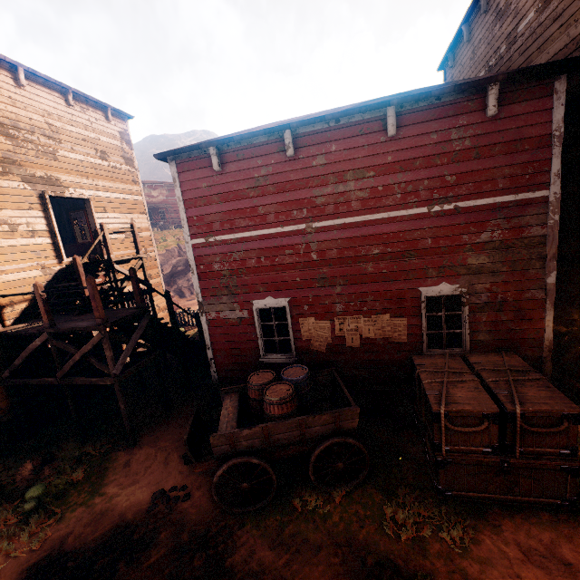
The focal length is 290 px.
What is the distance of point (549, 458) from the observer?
461cm

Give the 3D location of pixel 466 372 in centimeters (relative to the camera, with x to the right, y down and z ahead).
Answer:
(346, 161, 569)

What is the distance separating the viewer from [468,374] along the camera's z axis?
565cm

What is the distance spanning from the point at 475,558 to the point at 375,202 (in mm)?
6197

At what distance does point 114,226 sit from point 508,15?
14650 mm

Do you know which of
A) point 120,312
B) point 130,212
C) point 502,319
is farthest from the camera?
point 130,212

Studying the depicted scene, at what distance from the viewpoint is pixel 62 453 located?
298 inches

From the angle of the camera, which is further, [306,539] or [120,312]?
[120,312]

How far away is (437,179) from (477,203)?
919mm

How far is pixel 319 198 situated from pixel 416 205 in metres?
2.06

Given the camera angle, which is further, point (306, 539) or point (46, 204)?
point (46, 204)

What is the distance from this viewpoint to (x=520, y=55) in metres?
7.18

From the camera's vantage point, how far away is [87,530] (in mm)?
5449

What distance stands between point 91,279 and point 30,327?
9.01 ft

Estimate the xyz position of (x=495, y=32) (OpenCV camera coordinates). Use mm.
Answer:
(5856, -7356, 8273)

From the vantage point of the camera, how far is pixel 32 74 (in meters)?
9.55

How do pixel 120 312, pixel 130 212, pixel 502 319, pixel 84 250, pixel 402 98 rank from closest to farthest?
pixel 402 98, pixel 502 319, pixel 120 312, pixel 130 212, pixel 84 250

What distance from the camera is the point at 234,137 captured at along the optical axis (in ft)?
21.0

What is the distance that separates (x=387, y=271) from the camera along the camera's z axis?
6.53m

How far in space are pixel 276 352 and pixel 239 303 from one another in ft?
5.61

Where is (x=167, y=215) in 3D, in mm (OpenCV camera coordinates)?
(-18962, -11545, 44781)

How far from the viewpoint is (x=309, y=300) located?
7.10 metres

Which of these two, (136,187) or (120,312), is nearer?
(120,312)
